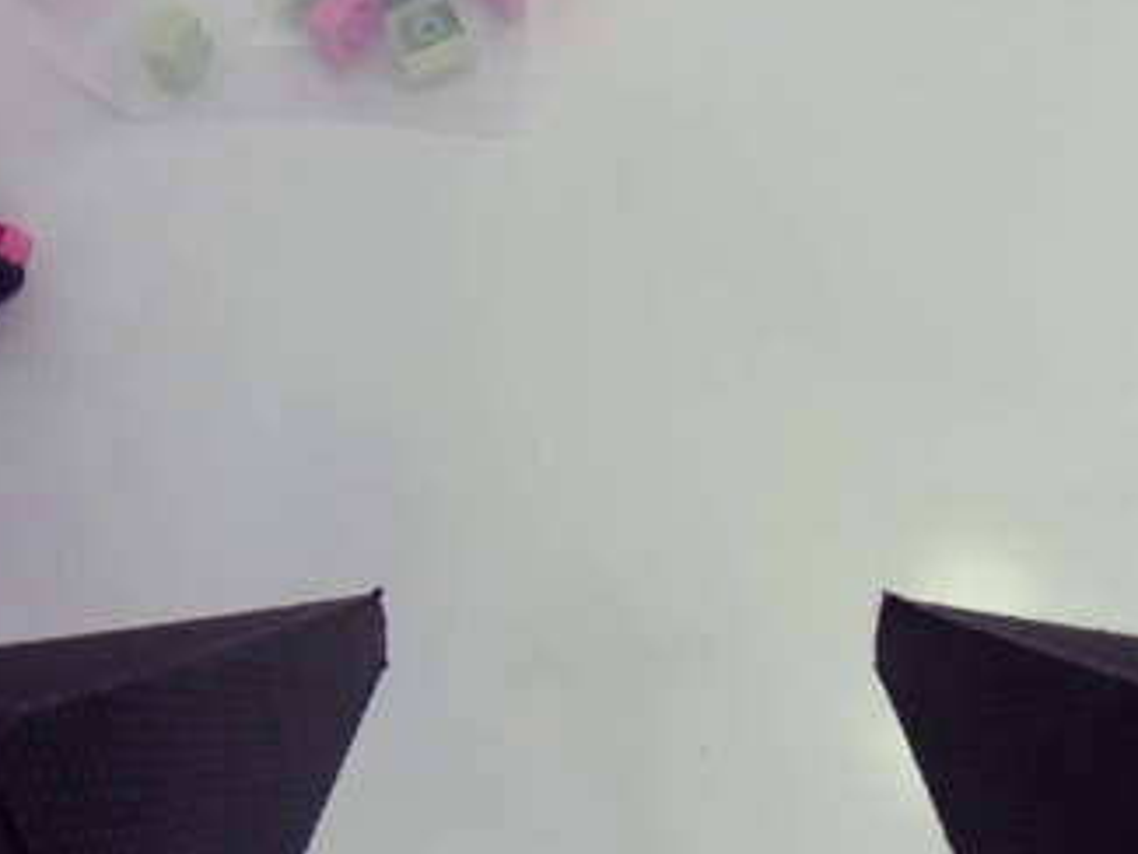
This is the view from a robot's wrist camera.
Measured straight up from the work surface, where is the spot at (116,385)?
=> 0.0 cm.
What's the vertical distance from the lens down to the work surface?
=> 29.5 cm.
